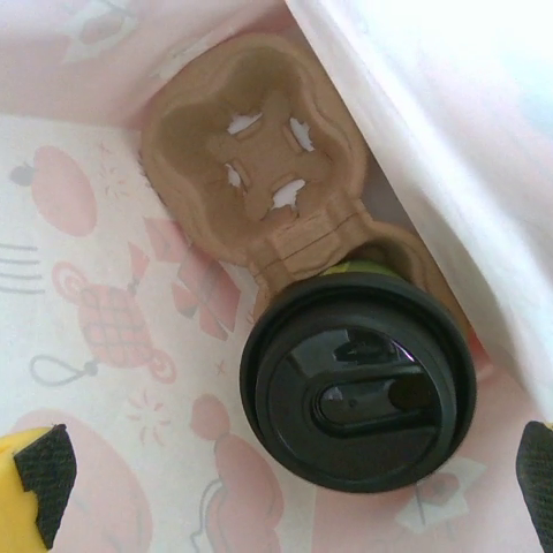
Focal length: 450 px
The physical width of the black lid comes out to 8.5 centimeters.
Looking through the camera, the black lid is about 15.7 centimeters away.
